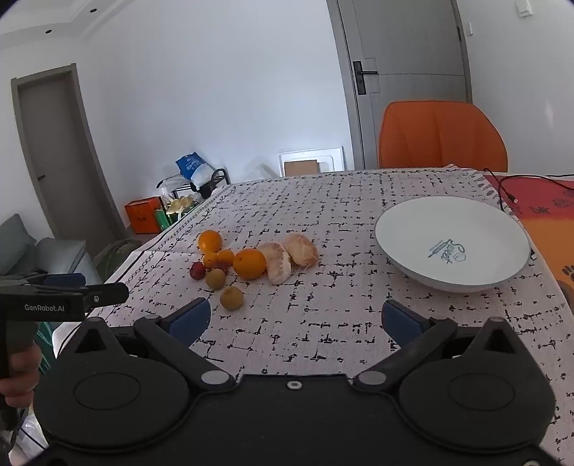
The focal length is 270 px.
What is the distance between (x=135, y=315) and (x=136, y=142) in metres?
2.426

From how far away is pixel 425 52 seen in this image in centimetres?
127.3

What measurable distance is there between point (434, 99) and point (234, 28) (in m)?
1.477

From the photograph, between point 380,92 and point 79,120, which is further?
point 79,120

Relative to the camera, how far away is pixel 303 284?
0.321 metres

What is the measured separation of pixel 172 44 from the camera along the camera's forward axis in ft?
5.158

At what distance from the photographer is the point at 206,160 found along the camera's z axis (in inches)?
82.05

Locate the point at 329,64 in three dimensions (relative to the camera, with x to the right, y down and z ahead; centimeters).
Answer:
(22.6, -113.7, 149.2)

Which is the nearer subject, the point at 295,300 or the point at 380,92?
the point at 295,300

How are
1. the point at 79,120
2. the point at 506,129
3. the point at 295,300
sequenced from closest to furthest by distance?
1. the point at 295,300
2. the point at 506,129
3. the point at 79,120

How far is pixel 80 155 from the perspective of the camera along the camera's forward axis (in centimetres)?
194.2

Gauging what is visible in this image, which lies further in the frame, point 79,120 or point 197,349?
point 79,120

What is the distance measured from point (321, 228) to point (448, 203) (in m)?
0.208

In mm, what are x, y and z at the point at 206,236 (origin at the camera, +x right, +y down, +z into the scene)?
(-142, -1, 414)

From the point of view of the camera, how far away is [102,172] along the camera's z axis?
7.285 feet

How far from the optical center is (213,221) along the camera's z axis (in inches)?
21.23

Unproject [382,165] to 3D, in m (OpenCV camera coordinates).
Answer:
(0.268, -0.221, 0.769)

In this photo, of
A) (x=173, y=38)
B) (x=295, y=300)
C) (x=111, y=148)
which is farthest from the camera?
(x=111, y=148)

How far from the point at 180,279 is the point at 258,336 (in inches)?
7.06

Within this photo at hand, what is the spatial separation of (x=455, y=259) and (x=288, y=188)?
41.5 cm

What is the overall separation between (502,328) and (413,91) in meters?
1.836

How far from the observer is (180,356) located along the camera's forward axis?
0.062 meters

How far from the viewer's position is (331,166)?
6.059 ft
